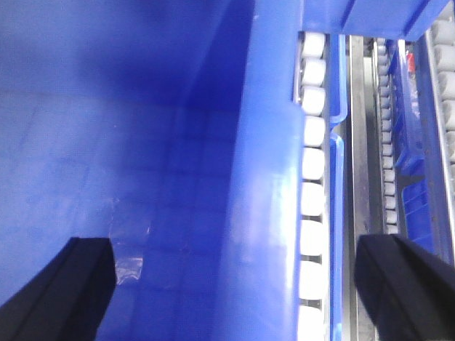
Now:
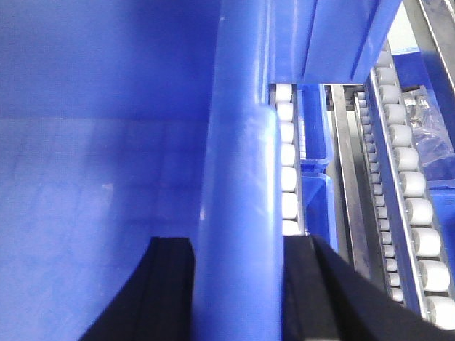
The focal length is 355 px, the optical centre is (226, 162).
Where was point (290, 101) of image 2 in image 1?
[321, 57]
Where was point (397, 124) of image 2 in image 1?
out of view
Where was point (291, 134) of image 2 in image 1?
[321, 105]
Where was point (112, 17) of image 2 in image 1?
out of view
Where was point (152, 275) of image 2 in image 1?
on the gripper
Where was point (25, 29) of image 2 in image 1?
out of view
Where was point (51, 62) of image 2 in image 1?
out of view
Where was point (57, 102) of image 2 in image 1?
out of view
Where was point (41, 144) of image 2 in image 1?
out of view
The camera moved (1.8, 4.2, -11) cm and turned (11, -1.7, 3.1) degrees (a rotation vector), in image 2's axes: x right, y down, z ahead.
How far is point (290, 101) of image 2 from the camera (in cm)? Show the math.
Same point in image 1: (321, 57)
Lens distortion: small
Corrected for the turn = (321, 57) rotated by (-11, 1.7, -3.1) degrees = (325, 122)
Shift in x = 325 - 290 = 35 px
Pixels from centre = 325 - 226 = 99 px
Depth = (focal length * move right - pixels from centre * move ahead) / shift = (355 * 1.8 - 99 * (-11)) / 35 = (639 - (-1089)) / 35 = 1728 / 35 = 49.4 cm
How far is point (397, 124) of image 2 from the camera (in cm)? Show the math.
Same point in image 1: out of view, so can't triangulate
Depth ~ 47.5 cm
